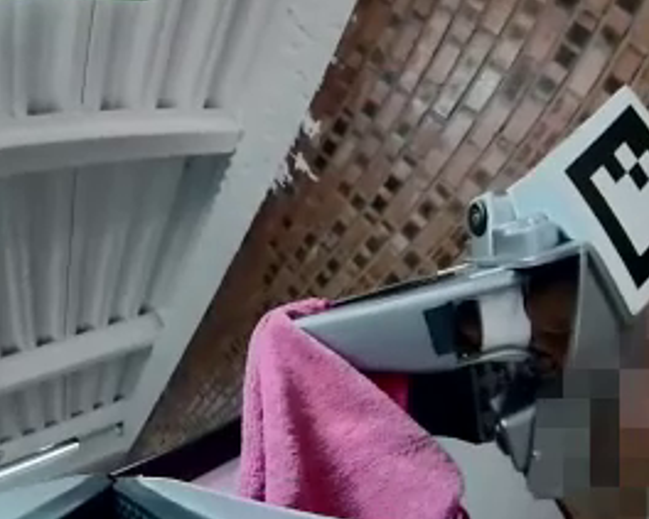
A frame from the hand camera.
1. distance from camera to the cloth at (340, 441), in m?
0.18
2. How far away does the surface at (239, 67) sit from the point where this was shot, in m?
1.44
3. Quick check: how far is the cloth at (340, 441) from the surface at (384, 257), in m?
1.03
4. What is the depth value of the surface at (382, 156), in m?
1.12
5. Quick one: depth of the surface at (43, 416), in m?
2.29
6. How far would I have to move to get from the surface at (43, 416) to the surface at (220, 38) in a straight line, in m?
3.05
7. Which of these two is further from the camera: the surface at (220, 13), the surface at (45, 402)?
surface at (45, 402)
